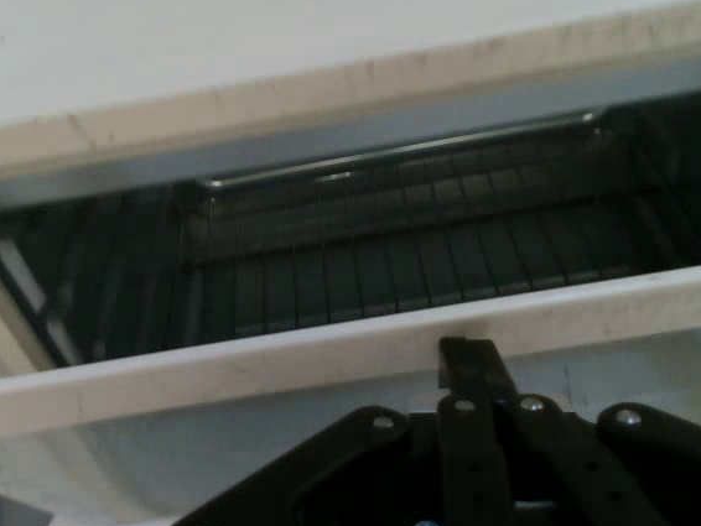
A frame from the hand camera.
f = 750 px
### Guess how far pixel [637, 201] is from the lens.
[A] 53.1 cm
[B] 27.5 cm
A

